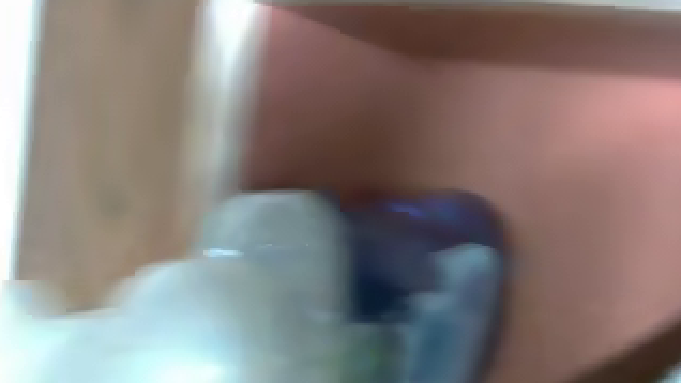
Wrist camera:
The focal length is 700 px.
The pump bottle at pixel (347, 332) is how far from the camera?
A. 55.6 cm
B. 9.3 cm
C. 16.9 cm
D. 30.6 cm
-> C
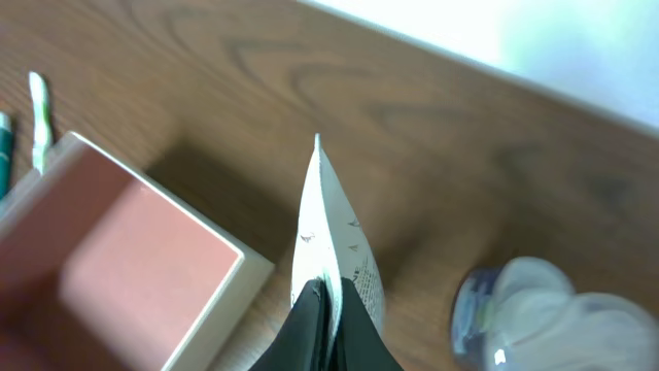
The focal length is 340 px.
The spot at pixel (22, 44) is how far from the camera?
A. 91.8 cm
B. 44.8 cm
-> B
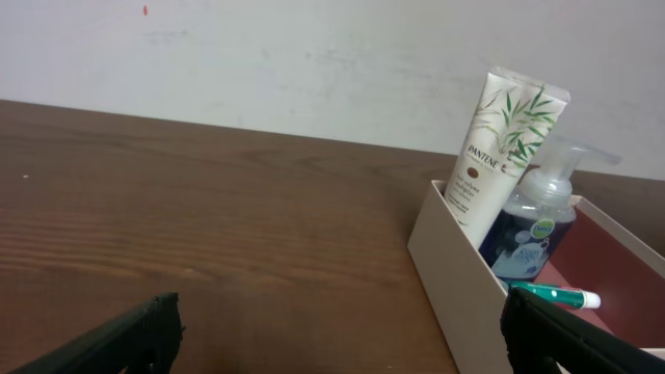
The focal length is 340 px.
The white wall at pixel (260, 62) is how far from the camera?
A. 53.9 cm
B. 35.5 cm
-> A
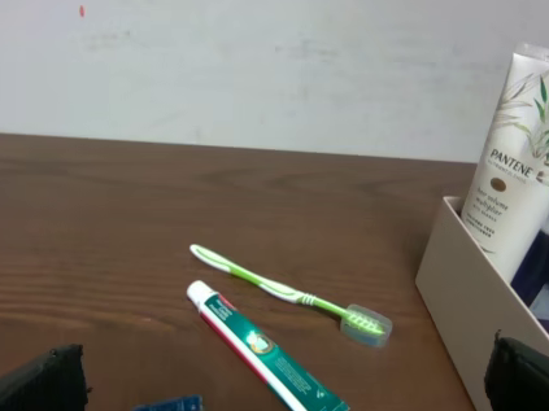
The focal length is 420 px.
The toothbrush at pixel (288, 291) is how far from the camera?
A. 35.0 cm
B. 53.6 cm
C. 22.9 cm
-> A
